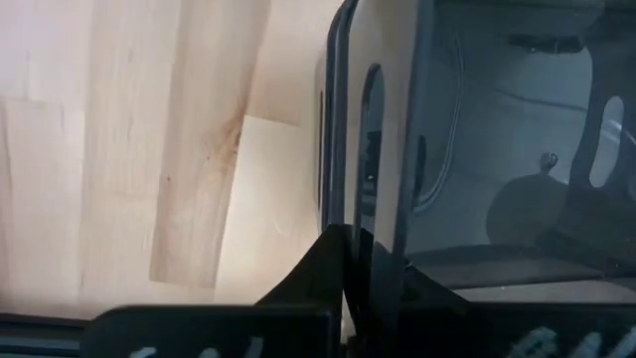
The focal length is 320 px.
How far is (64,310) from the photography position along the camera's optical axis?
0.711 ft

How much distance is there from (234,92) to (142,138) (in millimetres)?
63

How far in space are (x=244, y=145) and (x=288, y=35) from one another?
0.239ft

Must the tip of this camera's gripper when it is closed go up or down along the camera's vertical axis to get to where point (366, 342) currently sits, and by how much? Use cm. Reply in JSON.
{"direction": "down", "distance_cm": 2.1}

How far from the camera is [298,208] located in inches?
8.79

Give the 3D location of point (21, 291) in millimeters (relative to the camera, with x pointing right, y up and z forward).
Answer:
(-194, -73, 209)

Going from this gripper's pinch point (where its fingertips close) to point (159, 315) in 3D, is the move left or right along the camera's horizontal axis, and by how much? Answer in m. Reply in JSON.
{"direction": "left", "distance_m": 0.027}

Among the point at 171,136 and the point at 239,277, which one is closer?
the point at 171,136

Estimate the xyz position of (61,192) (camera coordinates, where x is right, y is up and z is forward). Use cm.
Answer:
(-15.9, -0.7, 19.8)

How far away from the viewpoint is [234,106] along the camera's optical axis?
20.0 cm

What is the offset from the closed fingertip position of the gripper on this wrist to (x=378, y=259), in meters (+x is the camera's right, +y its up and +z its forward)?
(0.004, 0.000, -0.035)

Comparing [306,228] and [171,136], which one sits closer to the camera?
[171,136]

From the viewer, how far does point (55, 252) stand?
0.206 m

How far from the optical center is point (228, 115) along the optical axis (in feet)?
0.660

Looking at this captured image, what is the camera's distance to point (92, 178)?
0.199 metres

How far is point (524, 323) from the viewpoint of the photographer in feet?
0.115

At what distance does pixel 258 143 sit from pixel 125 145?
0.081 metres

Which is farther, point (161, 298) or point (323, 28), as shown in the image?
point (161, 298)

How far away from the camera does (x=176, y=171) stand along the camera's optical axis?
0.205 m

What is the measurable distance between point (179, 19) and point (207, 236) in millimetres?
135

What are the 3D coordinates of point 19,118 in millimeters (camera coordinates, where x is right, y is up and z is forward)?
(-173, 36, 185)

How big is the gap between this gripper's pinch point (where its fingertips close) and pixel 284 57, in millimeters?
132

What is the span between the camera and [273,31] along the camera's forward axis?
192mm

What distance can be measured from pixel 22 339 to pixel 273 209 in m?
0.183

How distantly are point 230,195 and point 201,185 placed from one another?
19mm
